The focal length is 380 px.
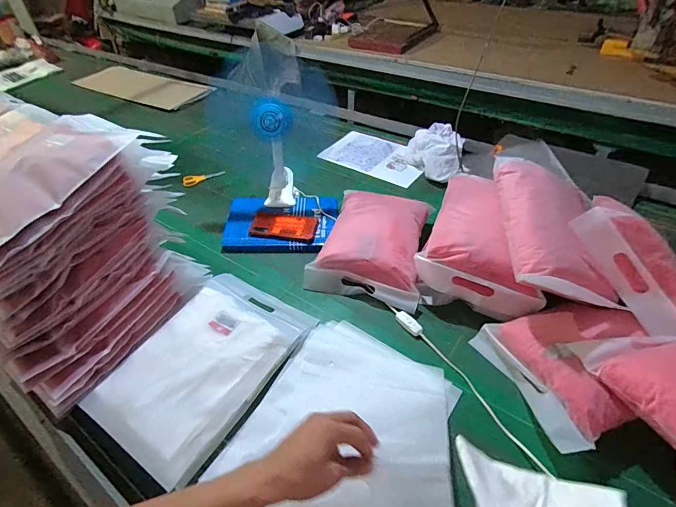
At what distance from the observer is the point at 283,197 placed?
100.5 centimetres

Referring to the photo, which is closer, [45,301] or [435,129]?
[45,301]

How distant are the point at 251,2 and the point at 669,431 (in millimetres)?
2742

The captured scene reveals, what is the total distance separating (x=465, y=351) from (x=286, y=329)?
1.103ft

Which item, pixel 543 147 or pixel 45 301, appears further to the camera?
pixel 543 147

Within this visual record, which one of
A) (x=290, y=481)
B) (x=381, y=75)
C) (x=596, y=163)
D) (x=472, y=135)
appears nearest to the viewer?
(x=290, y=481)

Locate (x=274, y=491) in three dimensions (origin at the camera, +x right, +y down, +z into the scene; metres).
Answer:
(-0.063, 0.235, 0.371)

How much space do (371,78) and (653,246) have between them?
5.742ft

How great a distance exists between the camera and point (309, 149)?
1.25 metres

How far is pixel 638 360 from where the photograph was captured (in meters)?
0.59

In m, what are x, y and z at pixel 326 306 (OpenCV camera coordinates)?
(-0.027, 0.113, 0.808)

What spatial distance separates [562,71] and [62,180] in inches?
78.69

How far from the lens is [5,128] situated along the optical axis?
75.8cm

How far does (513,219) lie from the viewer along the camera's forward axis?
2.364 ft

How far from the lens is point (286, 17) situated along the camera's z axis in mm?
2240

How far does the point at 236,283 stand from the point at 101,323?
272 millimetres

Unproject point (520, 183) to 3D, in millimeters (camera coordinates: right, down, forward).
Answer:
(342, -132, 745)

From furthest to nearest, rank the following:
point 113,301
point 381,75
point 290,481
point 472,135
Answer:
point 381,75
point 472,135
point 113,301
point 290,481

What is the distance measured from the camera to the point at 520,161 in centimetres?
78.2

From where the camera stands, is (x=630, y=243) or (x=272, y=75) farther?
(x=272, y=75)

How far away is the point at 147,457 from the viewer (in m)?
0.55

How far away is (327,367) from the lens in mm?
686

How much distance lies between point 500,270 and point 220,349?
0.54 metres
